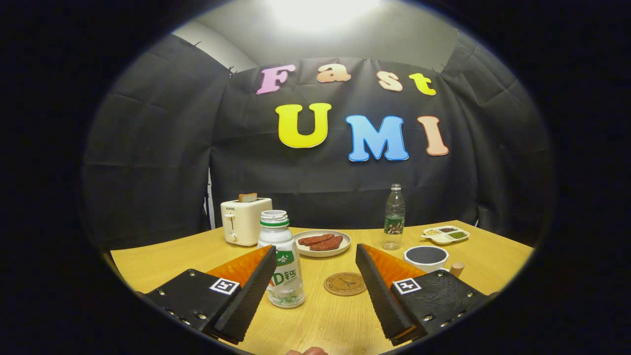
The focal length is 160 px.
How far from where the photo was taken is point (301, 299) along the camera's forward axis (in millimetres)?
189

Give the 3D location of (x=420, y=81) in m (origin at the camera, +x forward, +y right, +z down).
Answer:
(0.839, 0.800, -0.937)

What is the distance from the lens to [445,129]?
0.812 metres

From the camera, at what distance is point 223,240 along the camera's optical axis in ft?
1.552

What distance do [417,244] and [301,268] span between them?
14.37 inches

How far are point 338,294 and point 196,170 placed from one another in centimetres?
107.8

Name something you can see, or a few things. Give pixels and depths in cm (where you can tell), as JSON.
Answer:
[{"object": "cup", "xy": [426, 258], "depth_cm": 19.4}, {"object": "plate", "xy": [345, 242]}, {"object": "clear water bottle", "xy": [394, 217]}, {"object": "bench", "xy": [162, 261]}, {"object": "divided dish", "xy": [446, 234], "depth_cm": 41.2}, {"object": "toaster", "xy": [244, 221], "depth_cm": 44.5}]

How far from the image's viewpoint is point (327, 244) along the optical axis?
43.4 centimetres

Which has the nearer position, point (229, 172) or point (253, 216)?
point (253, 216)

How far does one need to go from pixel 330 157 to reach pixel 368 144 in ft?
0.774

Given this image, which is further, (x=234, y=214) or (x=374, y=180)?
(x=374, y=180)

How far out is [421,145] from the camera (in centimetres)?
83.7

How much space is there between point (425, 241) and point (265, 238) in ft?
1.649

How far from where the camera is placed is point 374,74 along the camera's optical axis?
34.80 inches

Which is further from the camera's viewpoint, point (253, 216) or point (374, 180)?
point (374, 180)

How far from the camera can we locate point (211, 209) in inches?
35.62

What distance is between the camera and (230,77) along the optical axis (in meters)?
0.959

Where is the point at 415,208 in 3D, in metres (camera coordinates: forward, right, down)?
(0.828, 0.561, 0.170)
